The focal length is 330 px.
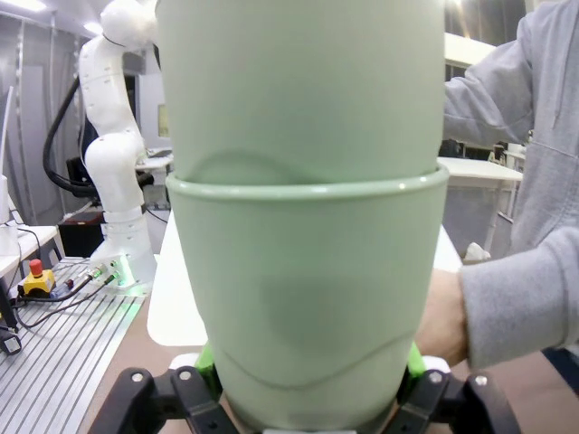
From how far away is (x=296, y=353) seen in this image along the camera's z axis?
0.071 meters

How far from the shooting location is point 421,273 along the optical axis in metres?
0.072

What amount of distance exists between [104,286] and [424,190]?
0.830 meters

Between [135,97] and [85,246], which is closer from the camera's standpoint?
[85,246]

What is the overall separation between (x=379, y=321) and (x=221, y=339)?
1.57 inches

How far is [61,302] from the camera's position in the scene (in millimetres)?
693

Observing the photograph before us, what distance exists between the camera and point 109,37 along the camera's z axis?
57.9 centimetres

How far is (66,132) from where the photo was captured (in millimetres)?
3687

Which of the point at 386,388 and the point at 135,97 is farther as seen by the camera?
the point at 135,97

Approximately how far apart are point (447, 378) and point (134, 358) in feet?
1.324

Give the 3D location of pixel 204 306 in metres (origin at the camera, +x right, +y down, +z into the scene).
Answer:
(-0.021, 0.020, 0.078)

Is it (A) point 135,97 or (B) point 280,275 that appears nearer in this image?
(B) point 280,275

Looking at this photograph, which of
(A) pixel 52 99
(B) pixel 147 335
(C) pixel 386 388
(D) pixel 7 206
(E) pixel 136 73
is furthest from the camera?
(E) pixel 136 73

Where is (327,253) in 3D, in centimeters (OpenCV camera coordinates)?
(0.7, 0.5, 6.0)

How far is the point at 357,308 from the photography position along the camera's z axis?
0.218ft

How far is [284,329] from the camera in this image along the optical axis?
68mm

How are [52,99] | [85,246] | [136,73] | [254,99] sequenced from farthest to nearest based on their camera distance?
[136,73]
[52,99]
[85,246]
[254,99]

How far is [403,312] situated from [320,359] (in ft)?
0.075

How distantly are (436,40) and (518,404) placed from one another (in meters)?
0.411

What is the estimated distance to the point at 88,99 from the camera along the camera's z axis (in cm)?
62.0

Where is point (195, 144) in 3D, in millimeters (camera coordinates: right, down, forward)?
(-19, -17, 63)

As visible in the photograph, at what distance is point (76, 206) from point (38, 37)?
239.6 cm

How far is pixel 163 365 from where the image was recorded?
0.366 m
